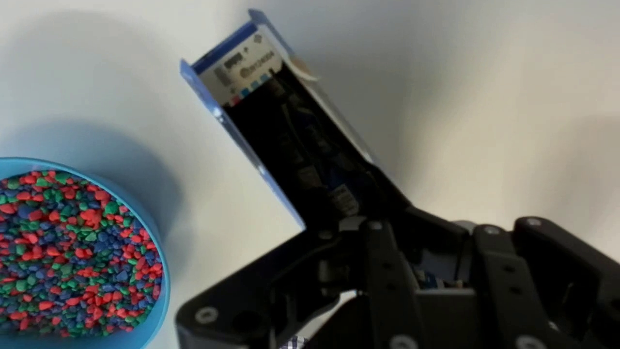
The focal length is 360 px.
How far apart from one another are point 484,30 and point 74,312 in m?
0.397

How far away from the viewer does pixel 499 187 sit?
322 mm

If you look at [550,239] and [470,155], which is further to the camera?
[470,155]

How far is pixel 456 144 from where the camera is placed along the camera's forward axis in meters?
0.308

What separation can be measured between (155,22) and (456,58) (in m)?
0.236

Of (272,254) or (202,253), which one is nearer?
(272,254)

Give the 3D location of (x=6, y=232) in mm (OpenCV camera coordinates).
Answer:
(-230, 42, 267)

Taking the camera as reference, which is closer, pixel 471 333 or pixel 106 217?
pixel 471 333

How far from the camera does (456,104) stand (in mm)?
298

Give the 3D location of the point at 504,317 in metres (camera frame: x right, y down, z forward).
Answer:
(0.041, 0.030, 0.075)

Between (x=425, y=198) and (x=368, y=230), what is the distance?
21.5 cm

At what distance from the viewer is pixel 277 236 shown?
322mm

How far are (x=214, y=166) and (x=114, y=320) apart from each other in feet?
0.483

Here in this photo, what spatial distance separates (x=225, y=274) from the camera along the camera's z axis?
1.083 feet

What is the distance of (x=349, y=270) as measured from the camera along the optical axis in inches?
4.86

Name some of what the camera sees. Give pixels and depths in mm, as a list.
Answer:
- blue packet (338,177): 156 mm

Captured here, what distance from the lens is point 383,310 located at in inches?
3.08

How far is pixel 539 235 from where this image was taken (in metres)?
0.121
